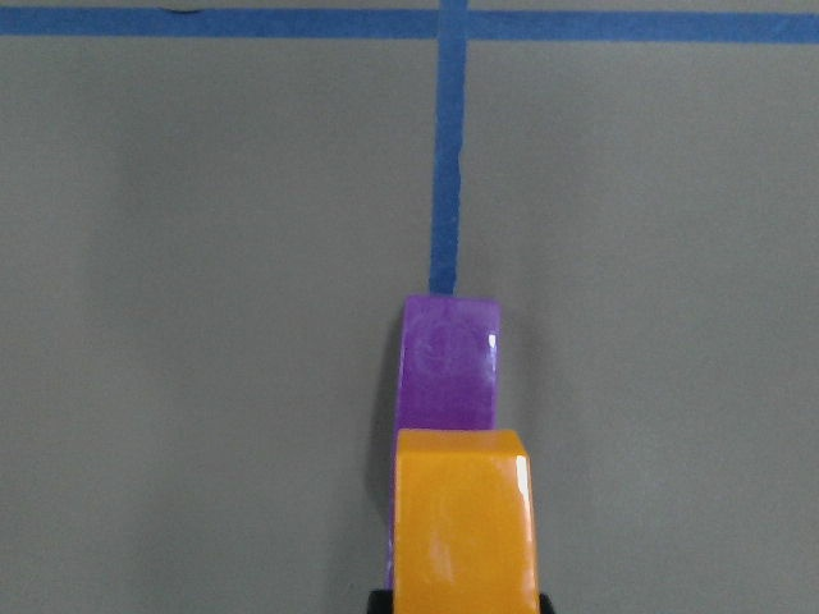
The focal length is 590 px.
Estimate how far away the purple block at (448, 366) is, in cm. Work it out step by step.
Physical size ≈ 3.0 cm
Endpoints: (400, 364), (495, 369)
Apparent size = √((495 − 400)² + (369 − 364)²) = 95 px
Depth = focal length × physical size / apparent size = 590 × 3.0 / 95 = 18.6 cm
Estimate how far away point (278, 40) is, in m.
0.21
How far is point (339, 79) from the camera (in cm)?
20.7
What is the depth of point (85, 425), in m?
0.22
